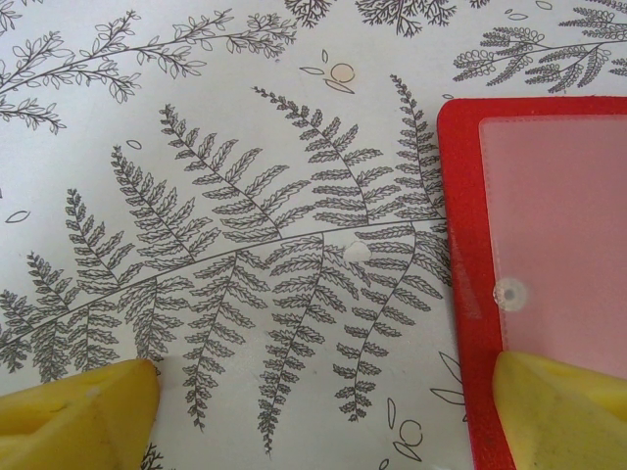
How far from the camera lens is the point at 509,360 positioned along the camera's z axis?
0.281 feet

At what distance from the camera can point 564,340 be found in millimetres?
95

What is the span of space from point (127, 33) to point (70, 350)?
0.333 ft

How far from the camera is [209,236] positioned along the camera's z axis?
0.108 metres

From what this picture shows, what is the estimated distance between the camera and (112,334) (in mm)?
101

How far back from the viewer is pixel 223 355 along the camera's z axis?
99 millimetres

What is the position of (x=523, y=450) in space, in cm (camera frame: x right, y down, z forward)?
(4.5, 4.6, 8.1)

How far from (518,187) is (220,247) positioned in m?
0.084

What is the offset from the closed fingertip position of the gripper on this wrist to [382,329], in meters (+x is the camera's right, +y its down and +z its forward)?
(0.015, -0.010, 0.007)

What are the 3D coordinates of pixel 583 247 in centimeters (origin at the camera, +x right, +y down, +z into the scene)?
(7.1, 0.3, 10.0)

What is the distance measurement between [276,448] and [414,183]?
8.0cm

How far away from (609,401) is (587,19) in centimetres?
12.0

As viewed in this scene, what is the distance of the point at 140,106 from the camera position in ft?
0.391

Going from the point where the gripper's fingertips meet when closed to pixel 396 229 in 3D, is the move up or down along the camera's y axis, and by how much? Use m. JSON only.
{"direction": "up", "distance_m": 0.036}

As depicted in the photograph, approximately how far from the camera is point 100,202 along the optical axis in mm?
111

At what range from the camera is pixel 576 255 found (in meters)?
0.100

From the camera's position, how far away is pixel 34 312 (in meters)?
0.103

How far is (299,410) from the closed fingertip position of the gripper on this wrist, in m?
0.012

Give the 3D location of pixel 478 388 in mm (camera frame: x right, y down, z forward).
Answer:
(40, 38, 93)

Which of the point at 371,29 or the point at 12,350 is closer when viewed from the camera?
the point at 12,350

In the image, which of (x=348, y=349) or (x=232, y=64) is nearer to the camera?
(x=348, y=349)

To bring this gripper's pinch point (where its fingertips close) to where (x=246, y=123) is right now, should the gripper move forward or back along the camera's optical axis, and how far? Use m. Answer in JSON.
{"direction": "forward", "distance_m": 0.023}

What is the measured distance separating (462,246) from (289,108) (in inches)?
2.58

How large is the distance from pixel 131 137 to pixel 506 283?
0.116 m
